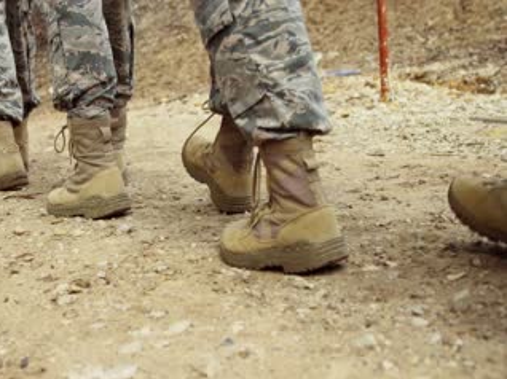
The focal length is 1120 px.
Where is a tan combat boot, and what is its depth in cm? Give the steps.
Pixel: (287, 217)
Edges: (276, 266), (305, 137)
Span in the image = √((305 - 276)² + (266 - 137)²) = 132 px
Physical span ≈ 26.4 cm
Depth = focal length · physical span / span in the image = 1120 · 26.4 / 132 = 224.0 cm
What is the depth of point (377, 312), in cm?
205.7
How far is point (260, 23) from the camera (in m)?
2.20
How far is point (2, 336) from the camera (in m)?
2.07
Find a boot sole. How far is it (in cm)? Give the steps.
Pixel: (292, 257)
Edges: (225, 261), (348, 252)
Span in the image = √((348 - 225)² + (261 - 252)²) = 123 px
Physical span ≈ 24.6 cm
Depth = focal length · physical span / span in the image = 1120 · 24.6 / 123 = 224.0 cm
